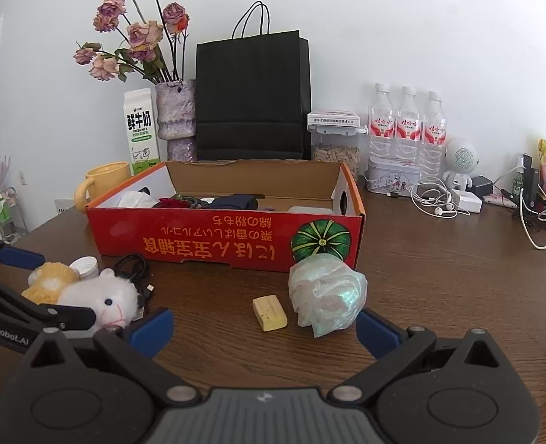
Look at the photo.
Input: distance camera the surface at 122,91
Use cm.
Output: About 77.6 centimeters from the camera.
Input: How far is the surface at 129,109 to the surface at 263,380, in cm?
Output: That's roughly 66.2 centimeters.
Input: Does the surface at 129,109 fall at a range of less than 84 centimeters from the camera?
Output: Yep
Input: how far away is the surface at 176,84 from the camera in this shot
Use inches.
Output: About 23.1 inches.
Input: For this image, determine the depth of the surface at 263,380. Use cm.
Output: I'd say 17.8 centimeters.
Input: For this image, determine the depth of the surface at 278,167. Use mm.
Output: It's 480 millimeters away.
